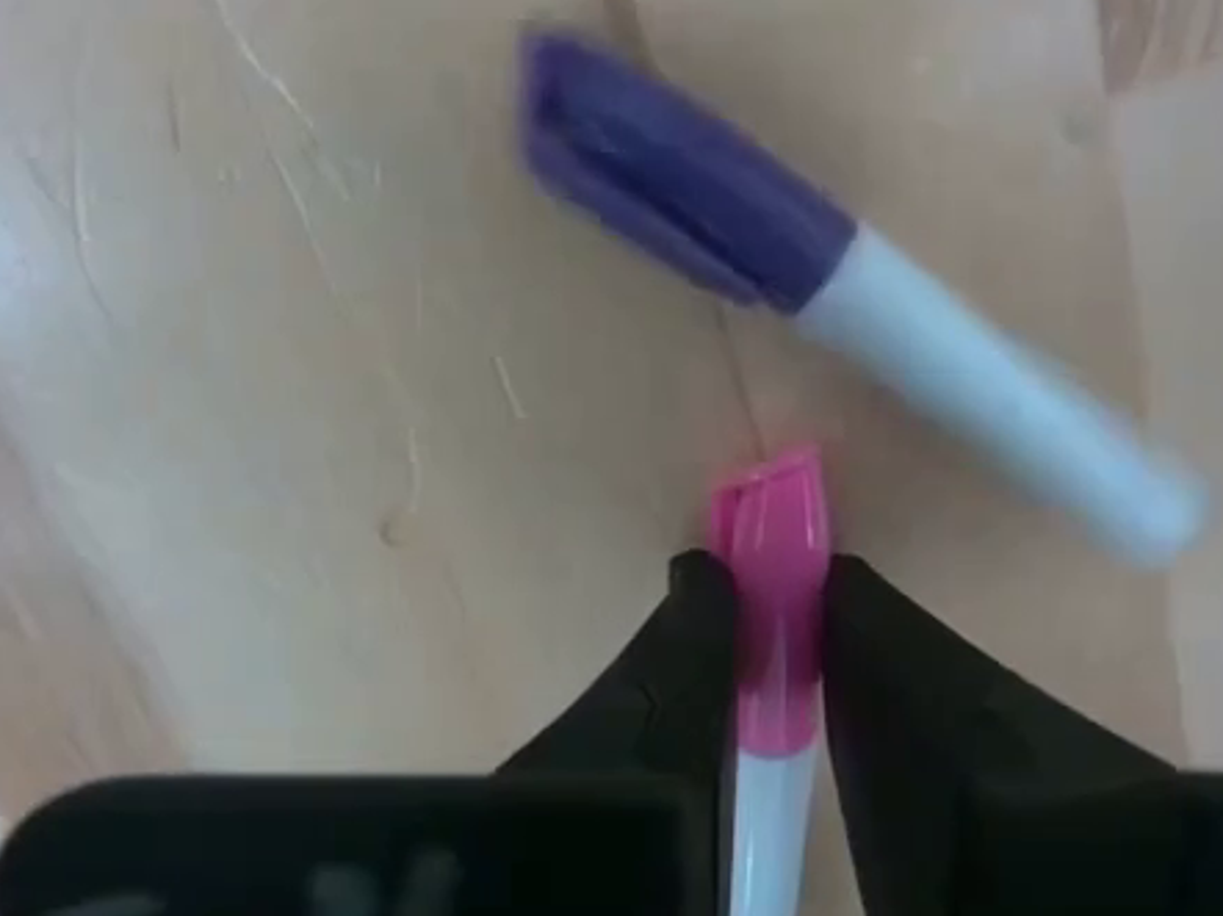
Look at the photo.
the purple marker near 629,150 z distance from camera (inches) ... 3.6
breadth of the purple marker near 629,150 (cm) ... 1.3
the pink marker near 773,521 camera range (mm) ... 100
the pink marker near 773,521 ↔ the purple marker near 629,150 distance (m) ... 0.043
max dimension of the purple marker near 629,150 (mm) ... 91
